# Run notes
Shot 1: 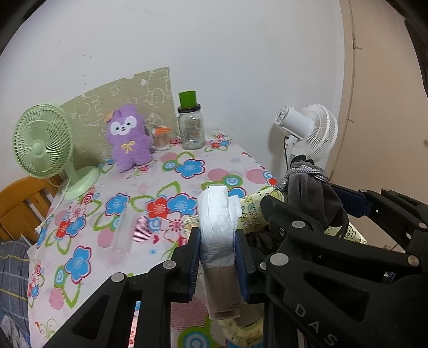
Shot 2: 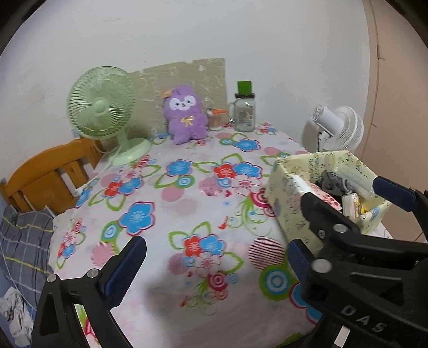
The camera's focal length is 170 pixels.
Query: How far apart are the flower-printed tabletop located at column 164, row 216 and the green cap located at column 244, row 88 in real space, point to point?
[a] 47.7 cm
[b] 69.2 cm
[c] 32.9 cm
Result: a
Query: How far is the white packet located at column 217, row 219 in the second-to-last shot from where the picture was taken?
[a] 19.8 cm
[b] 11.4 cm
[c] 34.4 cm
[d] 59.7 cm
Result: b
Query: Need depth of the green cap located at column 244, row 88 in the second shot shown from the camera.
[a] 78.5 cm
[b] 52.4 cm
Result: b
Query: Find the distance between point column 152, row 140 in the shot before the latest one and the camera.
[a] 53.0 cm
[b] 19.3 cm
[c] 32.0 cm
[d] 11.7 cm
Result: a
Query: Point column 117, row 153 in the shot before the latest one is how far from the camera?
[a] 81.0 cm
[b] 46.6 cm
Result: b
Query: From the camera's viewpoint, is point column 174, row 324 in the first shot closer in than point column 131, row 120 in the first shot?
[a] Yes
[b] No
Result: a
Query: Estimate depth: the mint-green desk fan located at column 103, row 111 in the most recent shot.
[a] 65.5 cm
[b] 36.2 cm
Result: b
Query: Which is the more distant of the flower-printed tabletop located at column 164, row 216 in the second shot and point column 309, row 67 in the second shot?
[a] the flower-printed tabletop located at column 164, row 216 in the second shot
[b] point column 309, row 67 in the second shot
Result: b
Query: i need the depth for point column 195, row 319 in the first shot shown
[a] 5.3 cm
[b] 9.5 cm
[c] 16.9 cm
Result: c
